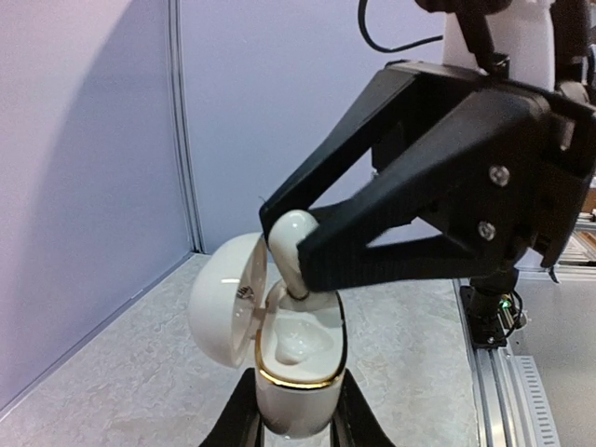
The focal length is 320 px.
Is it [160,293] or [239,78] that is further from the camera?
[239,78]

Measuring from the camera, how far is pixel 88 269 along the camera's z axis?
1.879ft

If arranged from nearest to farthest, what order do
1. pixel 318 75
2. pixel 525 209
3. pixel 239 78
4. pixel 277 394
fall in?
1. pixel 277 394
2. pixel 525 209
3. pixel 318 75
4. pixel 239 78

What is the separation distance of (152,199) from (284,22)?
0.557 m

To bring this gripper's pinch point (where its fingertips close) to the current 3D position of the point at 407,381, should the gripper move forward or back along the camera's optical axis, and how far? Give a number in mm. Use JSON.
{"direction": "forward", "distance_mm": 337}

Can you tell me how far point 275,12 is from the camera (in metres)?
0.661

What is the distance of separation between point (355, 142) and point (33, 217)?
0.602m

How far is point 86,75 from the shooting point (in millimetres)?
517

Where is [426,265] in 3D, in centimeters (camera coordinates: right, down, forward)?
(4.0, 1.5, 9.2)

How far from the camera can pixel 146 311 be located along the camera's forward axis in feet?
2.061

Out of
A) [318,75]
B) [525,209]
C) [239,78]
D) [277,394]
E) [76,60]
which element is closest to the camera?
[277,394]

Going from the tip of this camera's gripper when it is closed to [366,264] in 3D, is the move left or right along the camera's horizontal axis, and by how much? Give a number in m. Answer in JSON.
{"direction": "right", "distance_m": 0.019}

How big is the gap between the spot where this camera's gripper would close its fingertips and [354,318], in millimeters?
531

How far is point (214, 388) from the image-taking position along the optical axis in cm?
43.8

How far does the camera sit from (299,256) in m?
0.080

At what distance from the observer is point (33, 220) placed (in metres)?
0.443

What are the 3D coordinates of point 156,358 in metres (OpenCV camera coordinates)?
(-0.248, 0.251, 0.494)

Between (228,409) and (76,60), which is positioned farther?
(76,60)

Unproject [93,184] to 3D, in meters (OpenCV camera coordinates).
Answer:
(-0.431, -0.073, 0.582)

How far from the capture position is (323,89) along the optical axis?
69.7cm

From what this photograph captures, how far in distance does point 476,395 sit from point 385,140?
45.9 cm

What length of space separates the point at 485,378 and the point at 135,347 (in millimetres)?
620

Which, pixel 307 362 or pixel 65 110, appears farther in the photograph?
pixel 65 110

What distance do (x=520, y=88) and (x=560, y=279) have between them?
0.826 meters

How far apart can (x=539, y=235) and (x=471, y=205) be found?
0.036 m

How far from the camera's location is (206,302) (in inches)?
2.81

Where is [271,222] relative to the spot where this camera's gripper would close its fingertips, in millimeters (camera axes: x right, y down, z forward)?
(-7, -52, 1)
